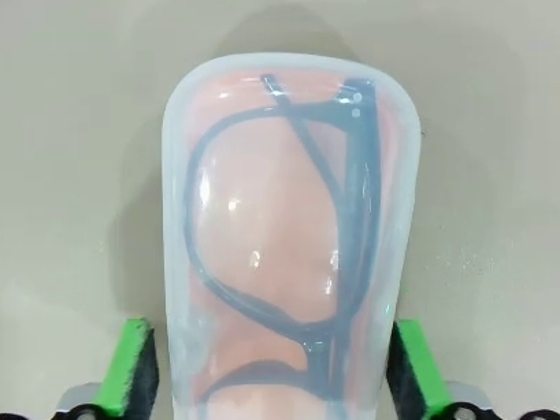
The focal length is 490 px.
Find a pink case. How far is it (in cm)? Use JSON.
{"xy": [281, 218], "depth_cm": 12.0}
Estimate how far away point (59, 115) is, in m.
0.129
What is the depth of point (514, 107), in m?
0.137
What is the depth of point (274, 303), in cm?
12.6
